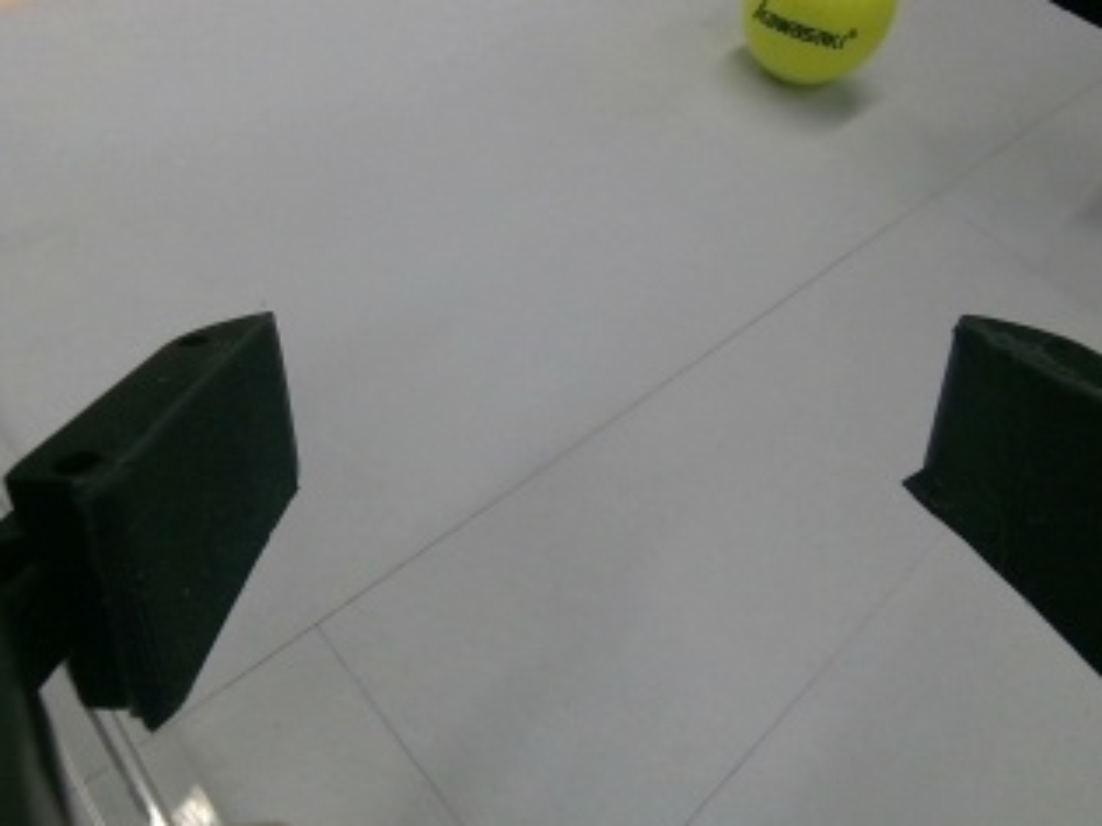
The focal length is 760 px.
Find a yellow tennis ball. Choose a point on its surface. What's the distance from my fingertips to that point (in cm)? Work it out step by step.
Where the fingertips would meet: at (596, 387), depth ≈ 10.8 cm
Yellow tennis ball: at (792, 50), depth ≈ 33.7 cm
Ahead = object depth − fingertip depth = 33.7 − 10.8 = 22.9 cm
Right of the fingertips ≈ 9.7 cm
Down from the fingertips ≈ -16.0 cm
Total distance = √(ahead² + right² + down²) = √(22.9² + 9.7² + (-16.0)²) = 29.6 cm
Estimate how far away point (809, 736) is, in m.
0.190
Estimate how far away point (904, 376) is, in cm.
26.8
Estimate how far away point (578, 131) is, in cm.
31.8
